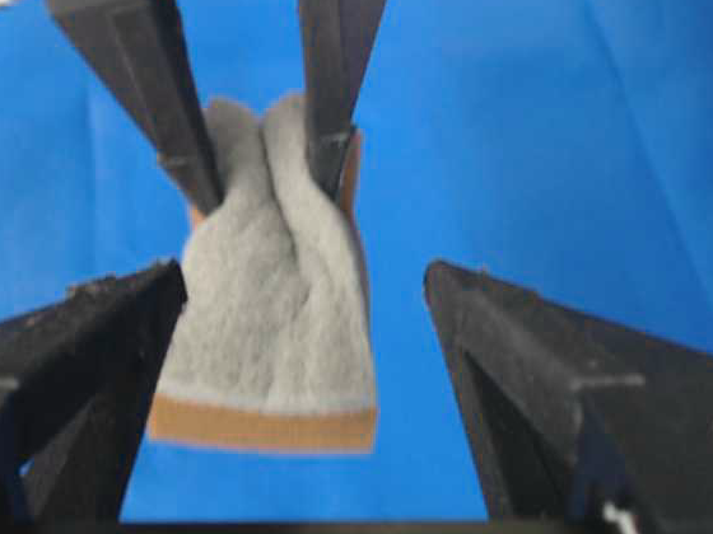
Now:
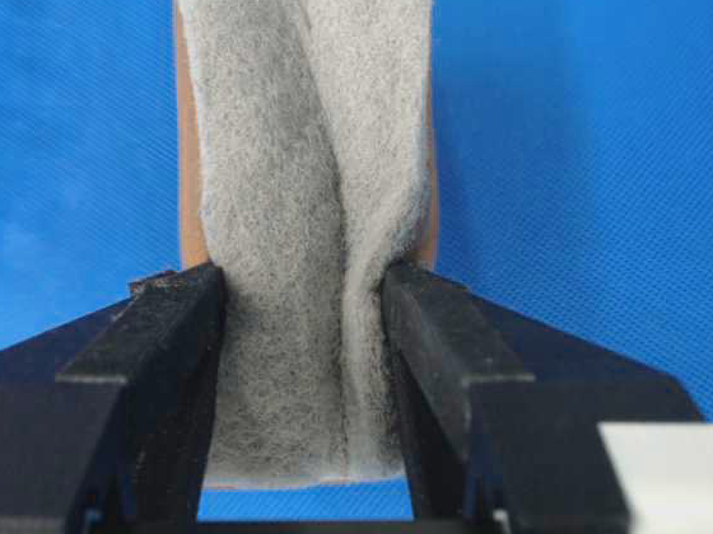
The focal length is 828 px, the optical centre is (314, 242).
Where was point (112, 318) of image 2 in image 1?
on the gripper
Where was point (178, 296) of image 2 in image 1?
on the gripper
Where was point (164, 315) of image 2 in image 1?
on the gripper
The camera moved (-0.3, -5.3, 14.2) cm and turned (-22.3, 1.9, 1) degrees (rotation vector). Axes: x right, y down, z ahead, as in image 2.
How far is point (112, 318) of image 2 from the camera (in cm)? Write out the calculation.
Same point in image 1: it moves with the camera, so can't triangulate
Depth by eye ≈ 10.9 cm
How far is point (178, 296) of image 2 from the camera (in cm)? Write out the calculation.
Same point in image 1: it moves with the camera, so can't triangulate
Depth by eye ≈ 12.1 cm
